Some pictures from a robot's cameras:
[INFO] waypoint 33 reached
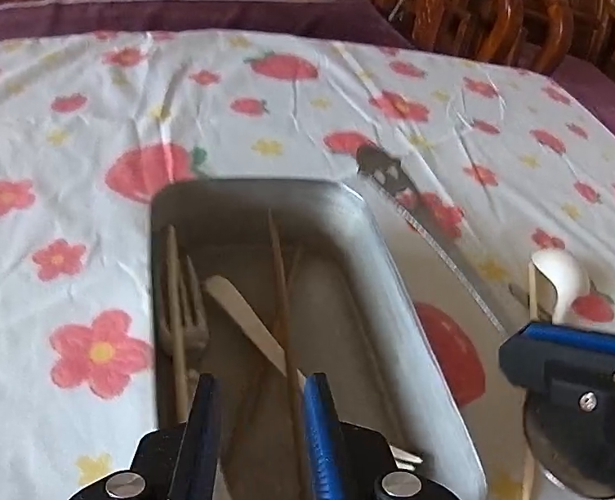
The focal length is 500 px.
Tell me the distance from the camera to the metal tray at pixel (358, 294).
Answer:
30.2 cm
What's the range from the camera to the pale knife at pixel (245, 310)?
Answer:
26.1 cm
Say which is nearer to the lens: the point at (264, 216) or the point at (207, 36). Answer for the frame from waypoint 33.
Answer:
the point at (264, 216)
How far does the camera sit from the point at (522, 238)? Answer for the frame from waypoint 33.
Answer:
39.0 cm
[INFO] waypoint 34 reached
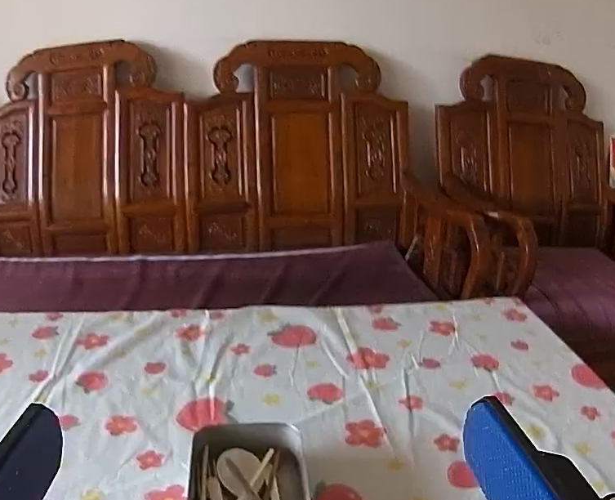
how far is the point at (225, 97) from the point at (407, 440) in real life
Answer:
120.6 cm
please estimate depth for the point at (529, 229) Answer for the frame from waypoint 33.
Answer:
40.0 cm
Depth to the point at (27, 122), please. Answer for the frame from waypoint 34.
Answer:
142.5 cm
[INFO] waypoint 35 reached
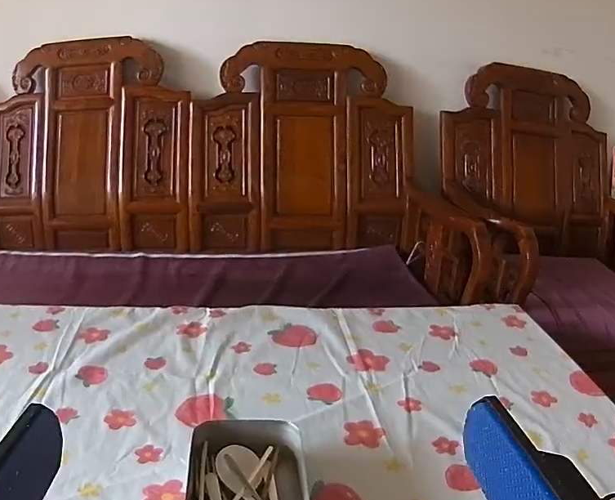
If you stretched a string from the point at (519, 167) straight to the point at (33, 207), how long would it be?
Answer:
164.3 cm
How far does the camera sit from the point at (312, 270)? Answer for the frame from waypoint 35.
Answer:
140.2 cm
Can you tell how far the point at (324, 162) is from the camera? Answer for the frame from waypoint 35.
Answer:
155.3 cm
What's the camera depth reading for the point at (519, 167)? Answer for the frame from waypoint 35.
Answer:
162.1 cm
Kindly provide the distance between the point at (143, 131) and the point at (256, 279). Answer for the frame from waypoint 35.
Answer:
60.2 cm
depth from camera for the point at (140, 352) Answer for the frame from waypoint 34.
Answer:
77.6 cm
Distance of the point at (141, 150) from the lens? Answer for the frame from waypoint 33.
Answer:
37.9 cm
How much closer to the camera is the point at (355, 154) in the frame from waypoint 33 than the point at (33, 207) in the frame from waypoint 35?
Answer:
103.1 cm
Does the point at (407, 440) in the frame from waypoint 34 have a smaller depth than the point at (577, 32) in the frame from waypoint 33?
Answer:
yes
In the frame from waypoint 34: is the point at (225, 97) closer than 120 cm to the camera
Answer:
no
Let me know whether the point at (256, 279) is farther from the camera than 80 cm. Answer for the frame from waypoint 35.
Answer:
yes
